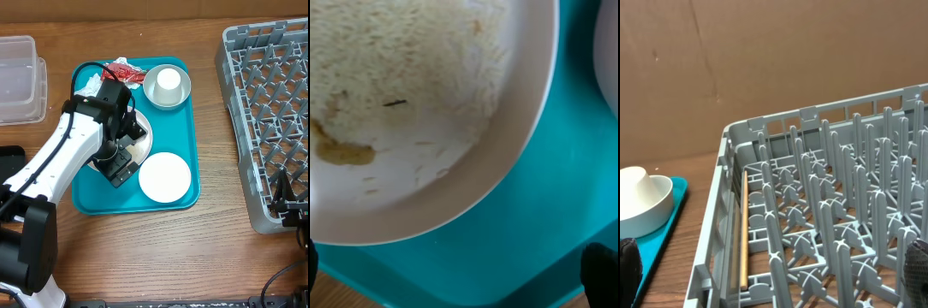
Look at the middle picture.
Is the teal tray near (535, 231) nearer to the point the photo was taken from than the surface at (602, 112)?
no

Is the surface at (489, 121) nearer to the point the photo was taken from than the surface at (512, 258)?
yes

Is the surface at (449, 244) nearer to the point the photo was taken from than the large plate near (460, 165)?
no

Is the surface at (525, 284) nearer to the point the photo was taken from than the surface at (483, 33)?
no

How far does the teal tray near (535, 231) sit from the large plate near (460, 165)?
6.5 centimeters

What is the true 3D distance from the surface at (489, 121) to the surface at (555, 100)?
3.2 centimeters

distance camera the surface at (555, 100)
13.4 centimeters

